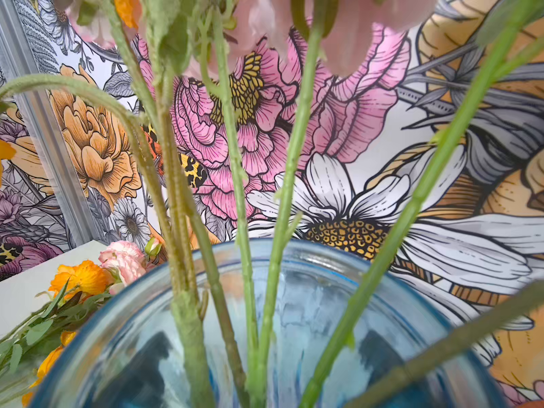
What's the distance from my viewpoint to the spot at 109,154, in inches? Around 17.3 inches
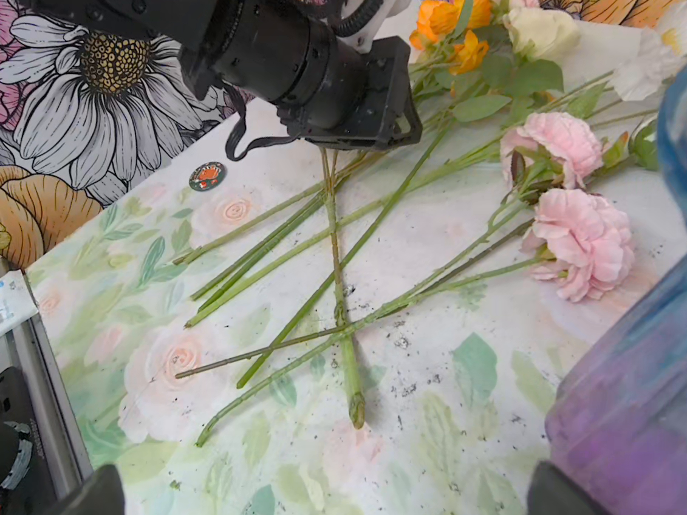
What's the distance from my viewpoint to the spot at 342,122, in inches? Around 11.8 inches
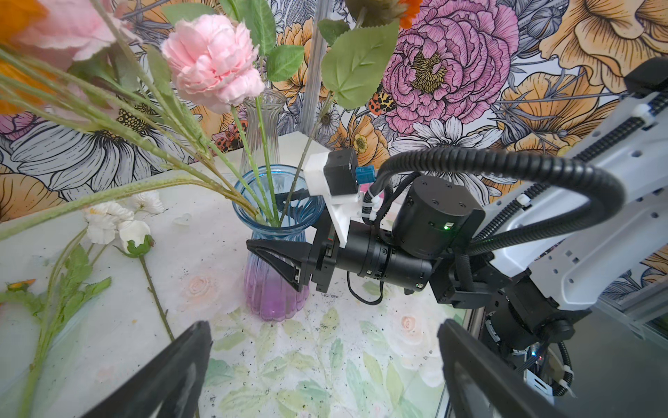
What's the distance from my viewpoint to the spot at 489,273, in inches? Around 9.7 inches
